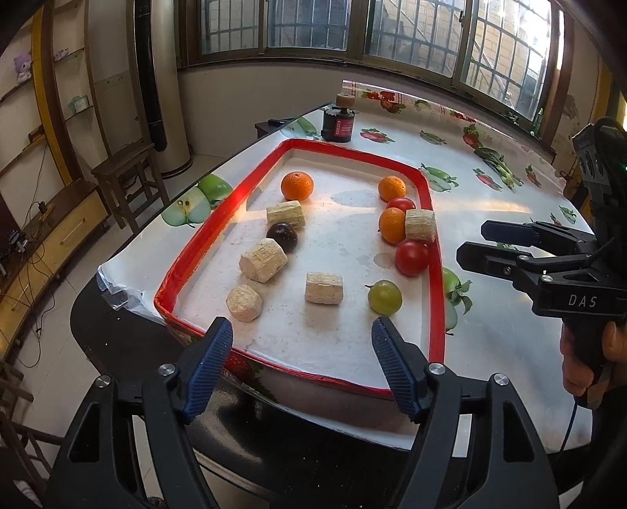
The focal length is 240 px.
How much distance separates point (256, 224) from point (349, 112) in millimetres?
316

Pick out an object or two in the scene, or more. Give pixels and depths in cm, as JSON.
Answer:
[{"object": "cork lid", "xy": [345, 101], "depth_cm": 35.5}, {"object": "dark plum", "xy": [281, 237], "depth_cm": 20.5}, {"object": "wooden stool", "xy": [124, 158], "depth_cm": 102.8}, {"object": "red-rimmed white tray", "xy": [357, 161], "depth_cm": 32.6}, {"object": "tomato", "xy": [412, 257], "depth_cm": 19.6}, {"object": "green grape-like fruit", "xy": [384, 297], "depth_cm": 17.1}]

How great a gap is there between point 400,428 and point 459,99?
1.523m

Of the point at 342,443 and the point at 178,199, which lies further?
the point at 178,199

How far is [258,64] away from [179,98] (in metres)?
0.693

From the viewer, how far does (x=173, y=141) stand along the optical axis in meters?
1.546

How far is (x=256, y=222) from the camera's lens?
0.803ft

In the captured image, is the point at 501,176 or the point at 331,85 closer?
the point at 501,176

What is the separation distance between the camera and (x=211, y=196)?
0.258 m

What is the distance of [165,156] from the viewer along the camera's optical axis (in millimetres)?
1575

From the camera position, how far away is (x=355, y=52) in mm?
1052

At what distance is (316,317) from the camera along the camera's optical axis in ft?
0.589

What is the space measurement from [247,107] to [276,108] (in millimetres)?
231

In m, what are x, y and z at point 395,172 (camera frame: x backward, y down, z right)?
(-0.317, -0.122, 0.136)

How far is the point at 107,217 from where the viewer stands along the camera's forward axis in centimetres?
122.8

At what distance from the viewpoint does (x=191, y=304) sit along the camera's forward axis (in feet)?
0.585

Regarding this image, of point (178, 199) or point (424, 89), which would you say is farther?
point (424, 89)

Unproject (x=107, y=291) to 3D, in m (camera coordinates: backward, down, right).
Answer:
(-0.150, 0.028, -0.158)
